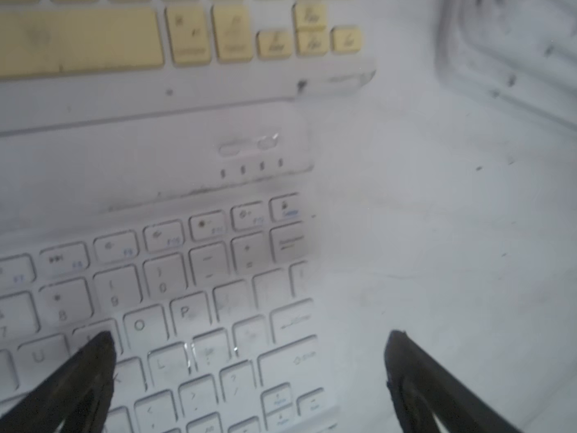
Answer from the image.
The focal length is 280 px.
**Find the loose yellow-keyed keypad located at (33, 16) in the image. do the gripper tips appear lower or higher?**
Lower.

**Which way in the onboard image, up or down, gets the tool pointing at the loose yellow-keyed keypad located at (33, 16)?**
Up.

